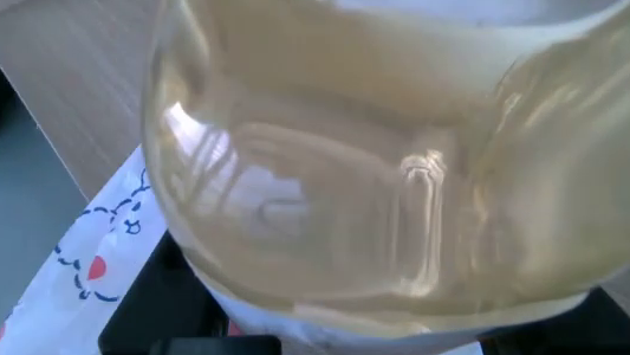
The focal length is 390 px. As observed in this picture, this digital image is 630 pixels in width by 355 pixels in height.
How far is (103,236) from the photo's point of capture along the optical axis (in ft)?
0.502

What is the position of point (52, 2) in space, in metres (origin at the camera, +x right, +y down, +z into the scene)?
(-0.342, -0.227, 0.485)

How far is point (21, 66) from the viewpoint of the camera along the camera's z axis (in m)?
0.403

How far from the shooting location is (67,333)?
0.129m

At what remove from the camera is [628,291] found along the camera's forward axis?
21.1 centimetres

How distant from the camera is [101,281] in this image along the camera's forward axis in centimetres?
13.9

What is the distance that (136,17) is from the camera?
43.8 cm

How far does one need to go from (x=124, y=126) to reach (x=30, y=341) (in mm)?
239

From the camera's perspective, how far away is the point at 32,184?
120.6 centimetres

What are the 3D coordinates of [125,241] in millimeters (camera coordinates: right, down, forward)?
(-74, 25, 148)

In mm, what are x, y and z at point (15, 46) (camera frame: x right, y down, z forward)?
(-345, -151, 429)

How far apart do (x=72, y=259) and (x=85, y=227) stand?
0.018 meters

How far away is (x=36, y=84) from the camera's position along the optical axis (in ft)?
1.246

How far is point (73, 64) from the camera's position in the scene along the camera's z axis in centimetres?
39.4
